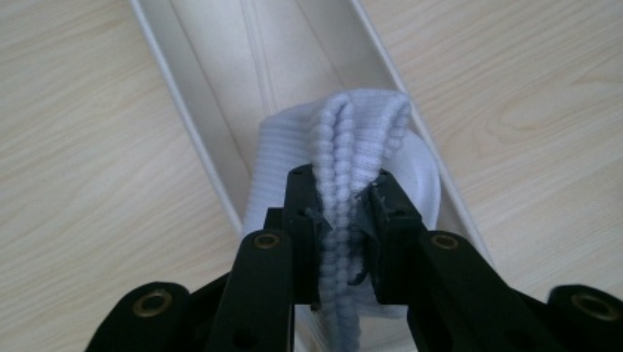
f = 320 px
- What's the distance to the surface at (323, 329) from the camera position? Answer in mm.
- 94 mm
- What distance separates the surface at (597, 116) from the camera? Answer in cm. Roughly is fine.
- 26 cm
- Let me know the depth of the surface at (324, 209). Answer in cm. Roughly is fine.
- 9 cm
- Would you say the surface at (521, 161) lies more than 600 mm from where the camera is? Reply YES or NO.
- NO
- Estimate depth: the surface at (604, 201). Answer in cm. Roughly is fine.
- 25 cm
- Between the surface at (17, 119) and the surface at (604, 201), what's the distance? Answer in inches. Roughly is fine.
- 19 in
